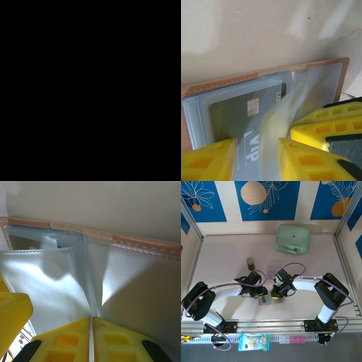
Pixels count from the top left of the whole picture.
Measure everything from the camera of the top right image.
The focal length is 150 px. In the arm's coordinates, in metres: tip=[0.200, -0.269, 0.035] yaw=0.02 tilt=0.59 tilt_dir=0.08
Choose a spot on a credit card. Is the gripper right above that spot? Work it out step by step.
Credit card: pixel (241, 117)
Spot straight below the gripper: (249, 138)
Offset right in the picture ≈ -0.004 m
Offset up in the picture ≈ 0.018 m
Picture right, in the arm's axes = (cos(yaw), sin(yaw)) = (cos(0.02), sin(0.02)) = (1.000, 0.020)
Picture up, in the arm's axes = (-sin(yaw), cos(yaw)) = (-0.020, 1.000)
Move = offset right · picture right + offset up · picture up = -0.004 · (1.000, 0.020) + 0.018 · (-0.020, 1.000) = (-0.004, 0.018) m
Goal = tip + move = (0.200, -0.269) + (-0.004, 0.018) = (0.196, -0.251) m
Length of the move = √((-0.004)² + 0.018²) = 0.018 m
Lined up (within 0.02 m)? 0.018 < 0.02, so yes
